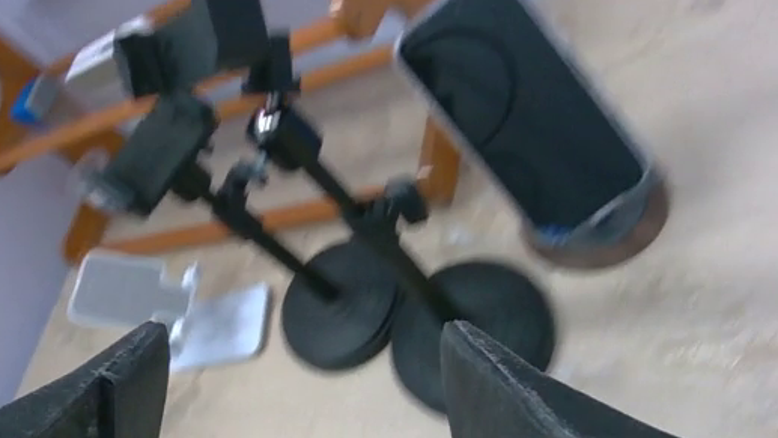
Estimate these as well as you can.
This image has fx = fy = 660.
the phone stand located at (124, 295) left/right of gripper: left
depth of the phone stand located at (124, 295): 536 mm
